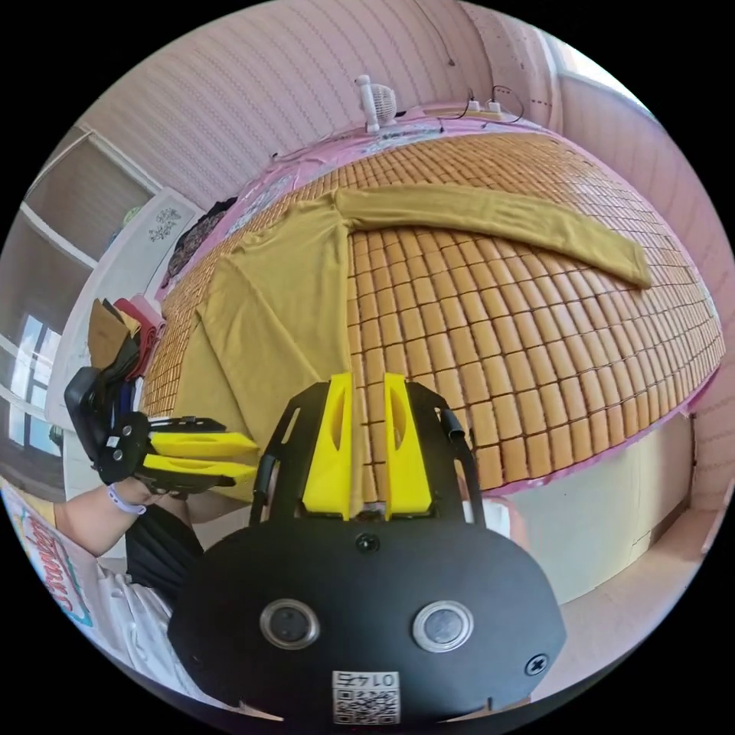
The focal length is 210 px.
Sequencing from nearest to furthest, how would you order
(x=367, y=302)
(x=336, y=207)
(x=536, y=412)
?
(x=536, y=412) < (x=367, y=302) < (x=336, y=207)

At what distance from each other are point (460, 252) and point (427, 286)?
7.4cm

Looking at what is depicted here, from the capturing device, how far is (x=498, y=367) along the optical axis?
191mm

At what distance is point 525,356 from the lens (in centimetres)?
18.2

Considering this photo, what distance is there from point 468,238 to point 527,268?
0.298 ft

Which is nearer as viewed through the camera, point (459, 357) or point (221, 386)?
point (459, 357)

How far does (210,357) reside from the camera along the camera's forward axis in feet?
1.211

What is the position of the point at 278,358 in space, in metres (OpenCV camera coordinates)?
(-0.123, -0.018, 0.286)

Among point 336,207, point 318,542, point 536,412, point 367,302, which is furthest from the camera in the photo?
point 336,207

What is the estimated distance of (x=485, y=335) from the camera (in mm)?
204

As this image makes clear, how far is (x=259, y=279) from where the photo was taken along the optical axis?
400 mm

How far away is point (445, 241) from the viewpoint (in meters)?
0.257

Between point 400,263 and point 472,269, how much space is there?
9.6 cm

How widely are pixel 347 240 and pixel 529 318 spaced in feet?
1.008

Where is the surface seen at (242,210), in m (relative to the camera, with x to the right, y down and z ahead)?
(-0.612, -0.795, 0.775)

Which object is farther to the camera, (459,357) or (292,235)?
(292,235)

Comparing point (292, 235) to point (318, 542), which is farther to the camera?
point (292, 235)

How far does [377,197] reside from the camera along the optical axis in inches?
13.77

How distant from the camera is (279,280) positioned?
0.365 meters

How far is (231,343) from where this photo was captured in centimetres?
34.8

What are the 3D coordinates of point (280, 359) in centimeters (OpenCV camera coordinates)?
(-11.9, -1.7, 28.4)

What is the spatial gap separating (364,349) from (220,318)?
0.364 m

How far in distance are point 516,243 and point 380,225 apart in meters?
0.211
